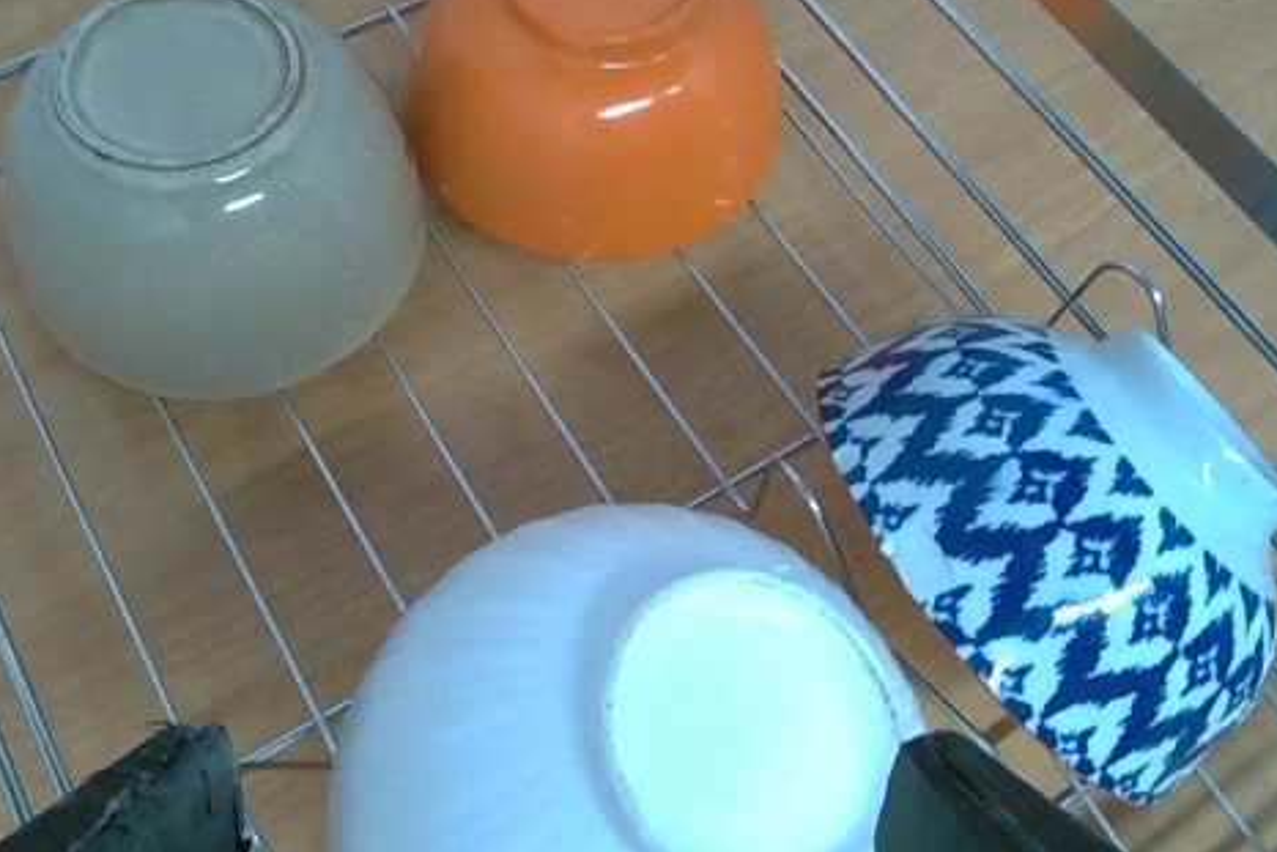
what depth is the orange bowl near (596, 83) at
Report lengths in mm.
It's about 282 mm away.
Compare the blue zigzag bowl near (1059, 489) with the white bowl near (620, 749): which one is closer to the camera?
I'd say the white bowl.
Can I get the width of the blue zigzag bowl near (1059, 489), in mm?
My estimate is 96 mm.
Can you tell how far the beige bowl near (217, 226) is from the camera, in mm?
It's 250 mm away.
